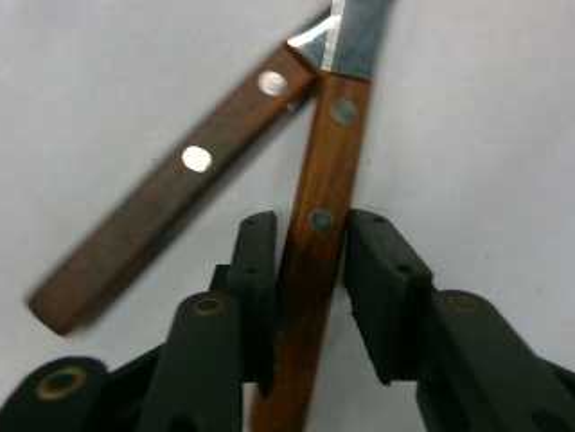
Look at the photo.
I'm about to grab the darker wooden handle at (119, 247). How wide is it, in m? about 0.015 m
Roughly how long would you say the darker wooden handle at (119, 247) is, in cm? about 10.1 cm
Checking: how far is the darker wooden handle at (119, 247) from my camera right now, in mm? about 107 mm
